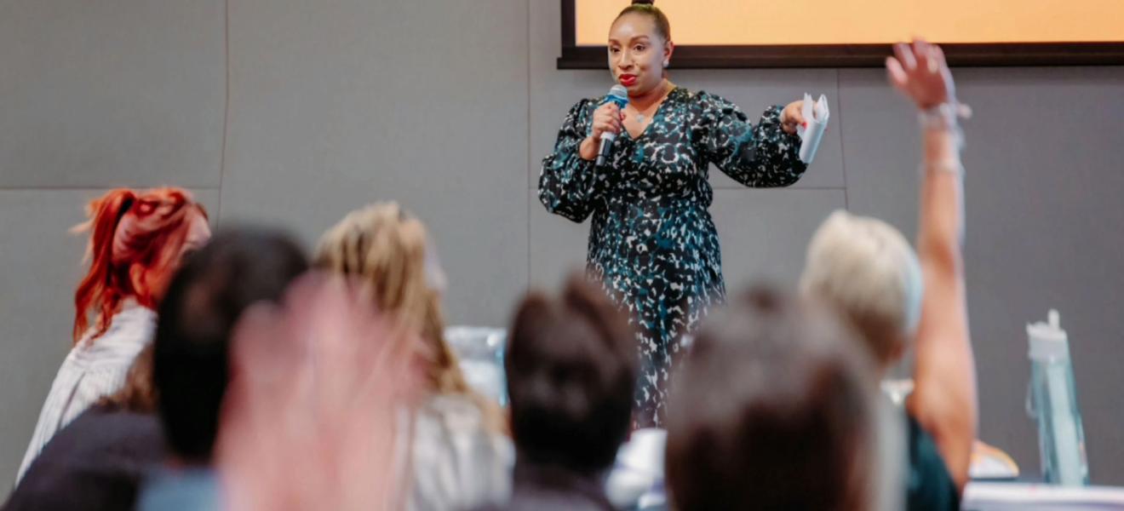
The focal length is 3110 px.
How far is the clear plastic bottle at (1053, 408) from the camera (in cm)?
627.7
